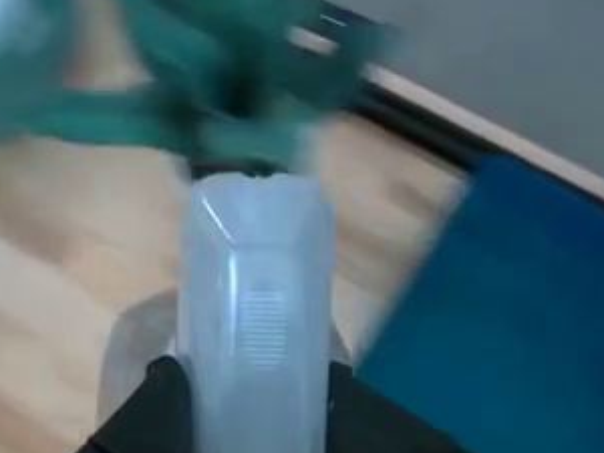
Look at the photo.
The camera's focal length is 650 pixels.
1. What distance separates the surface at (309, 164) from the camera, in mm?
approx. 510 millimeters
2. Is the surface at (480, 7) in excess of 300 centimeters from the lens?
no
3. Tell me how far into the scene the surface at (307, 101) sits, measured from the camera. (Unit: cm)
approx. 32.8 centimeters
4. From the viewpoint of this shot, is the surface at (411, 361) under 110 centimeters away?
yes
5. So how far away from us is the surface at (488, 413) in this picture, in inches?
approx. 17.9 inches
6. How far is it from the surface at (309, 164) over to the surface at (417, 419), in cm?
approx. 43.2 centimeters
